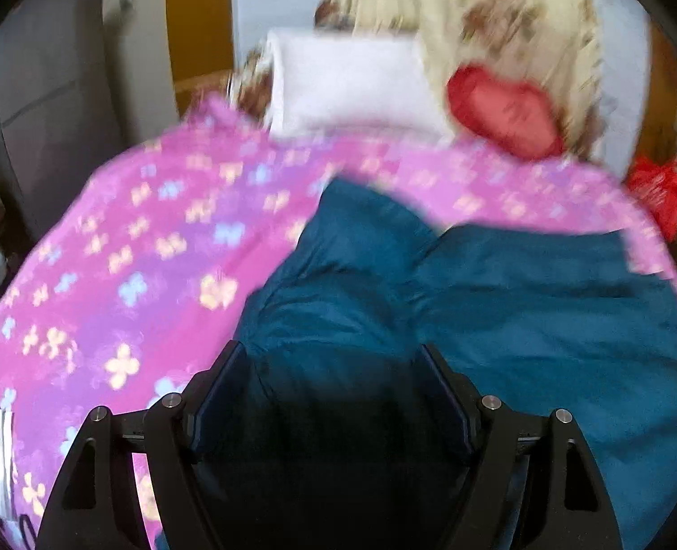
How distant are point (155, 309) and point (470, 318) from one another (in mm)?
247

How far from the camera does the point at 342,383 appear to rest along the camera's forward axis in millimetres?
112

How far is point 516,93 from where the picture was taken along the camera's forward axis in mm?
611

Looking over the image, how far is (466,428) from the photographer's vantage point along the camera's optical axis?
62mm

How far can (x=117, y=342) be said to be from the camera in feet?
0.60

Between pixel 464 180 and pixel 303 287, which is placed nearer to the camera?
pixel 303 287

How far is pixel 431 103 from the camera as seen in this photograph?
0.55 m

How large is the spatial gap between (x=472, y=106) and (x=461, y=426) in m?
0.89

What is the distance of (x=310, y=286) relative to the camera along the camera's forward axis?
0.15 m

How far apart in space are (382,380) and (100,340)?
25.0cm

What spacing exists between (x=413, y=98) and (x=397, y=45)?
0.642ft

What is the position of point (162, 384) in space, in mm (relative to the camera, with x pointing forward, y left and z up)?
(162, 130, -80)

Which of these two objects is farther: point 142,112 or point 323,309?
point 142,112

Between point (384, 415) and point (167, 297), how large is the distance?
218mm

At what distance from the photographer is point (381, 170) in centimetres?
41.1

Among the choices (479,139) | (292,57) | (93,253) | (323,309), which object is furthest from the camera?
(479,139)

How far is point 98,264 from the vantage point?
25.1 centimetres

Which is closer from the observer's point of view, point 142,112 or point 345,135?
point 345,135

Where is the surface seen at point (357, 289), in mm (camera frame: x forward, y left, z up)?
(147, -10, -8)

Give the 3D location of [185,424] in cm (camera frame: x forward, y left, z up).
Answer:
(5.9, 4.2, -4.1)

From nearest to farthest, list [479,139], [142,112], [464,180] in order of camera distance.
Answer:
[464,180] < [479,139] < [142,112]

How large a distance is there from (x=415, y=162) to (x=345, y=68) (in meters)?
0.30

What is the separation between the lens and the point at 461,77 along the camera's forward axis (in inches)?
24.92
